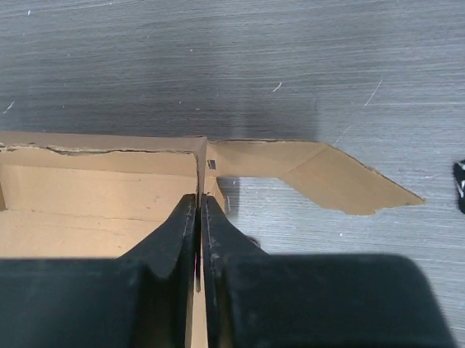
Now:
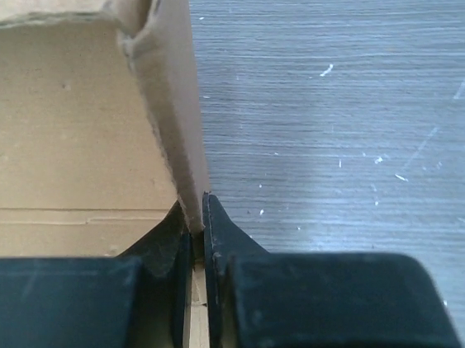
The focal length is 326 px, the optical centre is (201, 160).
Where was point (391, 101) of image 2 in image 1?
[321, 108]
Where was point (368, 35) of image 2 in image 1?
[308, 58]
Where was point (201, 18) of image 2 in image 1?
[191, 50]
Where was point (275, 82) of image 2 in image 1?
[242, 97]
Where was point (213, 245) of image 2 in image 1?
on the gripper
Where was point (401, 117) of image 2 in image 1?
[326, 119]
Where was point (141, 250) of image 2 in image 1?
on the gripper
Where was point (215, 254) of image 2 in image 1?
on the gripper
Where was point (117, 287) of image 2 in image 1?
on the gripper
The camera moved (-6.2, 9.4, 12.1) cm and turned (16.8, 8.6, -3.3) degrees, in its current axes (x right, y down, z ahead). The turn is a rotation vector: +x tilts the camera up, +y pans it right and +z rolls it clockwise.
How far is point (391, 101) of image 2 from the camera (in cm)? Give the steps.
In image 1: (321, 108)
Lens distortion: small
With the camera's turn undone = (321, 108) rotated by (-16.8, -8.6, 3.3) degrees = (268, 210)
Shift in x = 268 - 391 = -123 px
Pixels from centre = 268 - 201 = 67 px
Depth = (focal length * move right - pixels from centre * move ahead) / shift = (326 * (-6.2) - 67 * 12.1) / (-123) = (-2021.2 - 810.7) / (-123) = -2831.9 / (-123) = 23.0 cm
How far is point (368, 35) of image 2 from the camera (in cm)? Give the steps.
In image 1: (308, 58)
Lens distortion: small
With the camera's turn undone = (308, 58) rotated by (-16.8, -8.6, 3.3) degrees = (255, 163)
Shift in y = 163 - 35 = 128 px
Pixels from centre = 163 - 160 = 3 px
Depth = (focal length * move down - pixels from centre * move ahead) / shift = (326 * 9.4 - 3 * 12.1) / 128 = (3064.4 - 36.3) / 128 = 3028.1 / 128 = 23.7 cm
